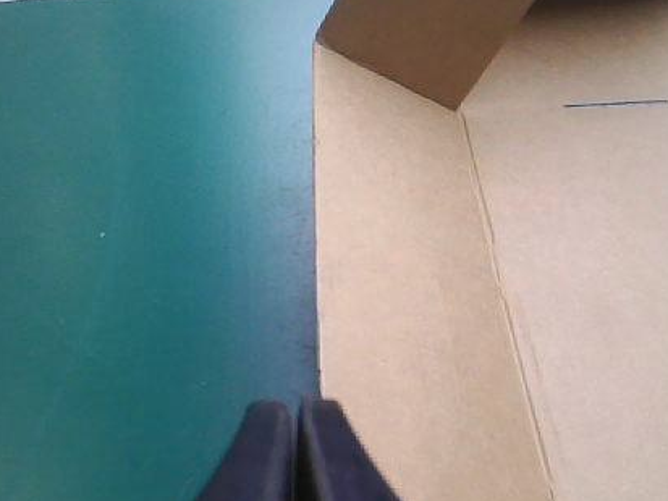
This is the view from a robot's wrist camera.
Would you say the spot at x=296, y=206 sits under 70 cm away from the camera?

Yes.

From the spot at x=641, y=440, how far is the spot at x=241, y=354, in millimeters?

171 mm.

